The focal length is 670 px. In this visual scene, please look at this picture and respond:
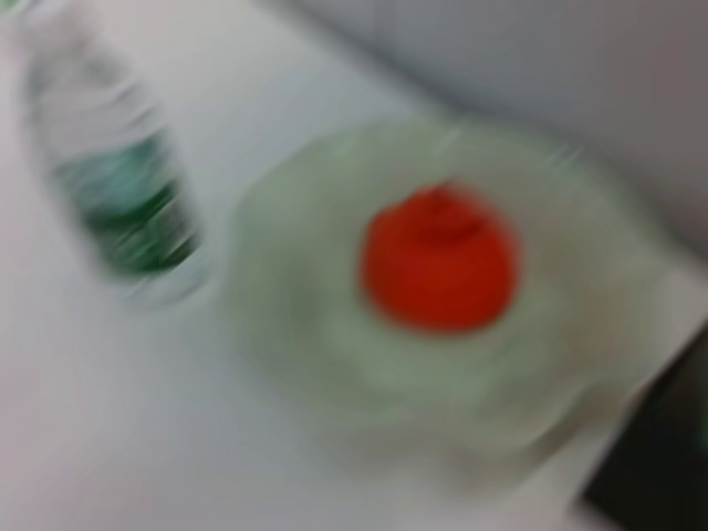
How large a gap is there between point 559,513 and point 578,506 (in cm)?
1.0

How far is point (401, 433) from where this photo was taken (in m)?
0.332

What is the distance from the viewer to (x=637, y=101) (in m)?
0.407

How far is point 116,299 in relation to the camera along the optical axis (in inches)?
15.33

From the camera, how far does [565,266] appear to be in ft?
1.257

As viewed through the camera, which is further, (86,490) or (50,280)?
(50,280)

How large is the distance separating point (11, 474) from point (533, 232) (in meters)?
0.305

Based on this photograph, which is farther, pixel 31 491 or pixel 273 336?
pixel 273 336

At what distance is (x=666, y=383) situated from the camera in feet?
1.132

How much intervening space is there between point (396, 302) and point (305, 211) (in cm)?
7.4

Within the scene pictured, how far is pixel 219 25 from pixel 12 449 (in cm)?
38.8

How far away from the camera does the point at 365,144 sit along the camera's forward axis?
40.2 cm

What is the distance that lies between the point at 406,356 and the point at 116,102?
188 mm

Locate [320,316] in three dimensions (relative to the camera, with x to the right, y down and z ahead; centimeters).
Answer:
(-2.3, 2.8, 37.6)

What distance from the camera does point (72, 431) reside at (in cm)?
33.7

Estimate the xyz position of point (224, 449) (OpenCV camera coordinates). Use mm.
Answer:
(-67, 89, 329)

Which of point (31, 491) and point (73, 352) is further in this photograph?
point (73, 352)

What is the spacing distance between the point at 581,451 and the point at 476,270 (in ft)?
0.330

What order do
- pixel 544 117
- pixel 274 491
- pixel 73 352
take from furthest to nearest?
pixel 544 117 > pixel 73 352 > pixel 274 491

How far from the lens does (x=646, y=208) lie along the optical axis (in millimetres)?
449

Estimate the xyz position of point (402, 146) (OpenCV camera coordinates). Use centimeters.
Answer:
(2.5, -7.4, 40.8)

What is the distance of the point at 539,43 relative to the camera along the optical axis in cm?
43.6

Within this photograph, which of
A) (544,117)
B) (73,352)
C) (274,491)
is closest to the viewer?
(274,491)
